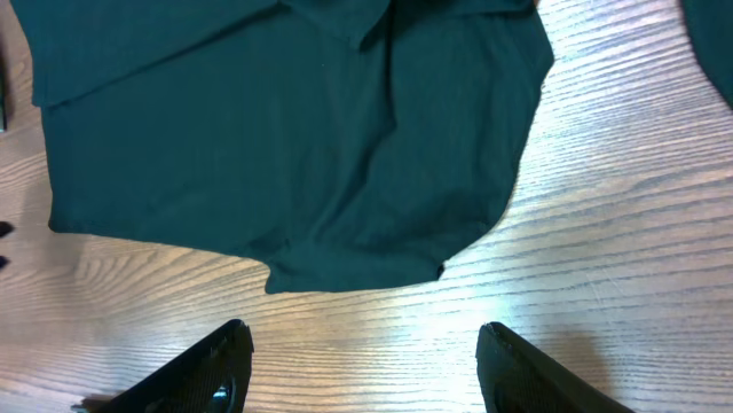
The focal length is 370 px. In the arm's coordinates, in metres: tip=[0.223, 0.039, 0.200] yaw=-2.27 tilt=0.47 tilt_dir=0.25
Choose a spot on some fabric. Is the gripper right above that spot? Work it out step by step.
Fabric: pixel (291, 133)
Where the gripper would land: (465, 213)
Offset right in the image ≈ -0.161 m
Offset up in the image ≈ 0.058 m
Image right, in the arm's axes = (cos(yaw), sin(yaw)) = (cos(-2.27), sin(-2.27)) = (-0.644, -0.765)
Image up, in the arm's axes = (-sin(yaw), cos(yaw)) = (0.765, -0.644)
Move = offset right · image right + offset up · image up = -0.161 · (-0.644, -0.765) + 0.058 · (0.765, -0.644) = (0.148, 0.086) m
Target = tip + move = (0.223, 0.039) + (0.148, 0.086) = (0.371, 0.125) m
Distance to move = √(0.148² + 0.086²) = 0.171 m
Lined up (within 0.02 m)? 0.171 ≥ 0.02, so no
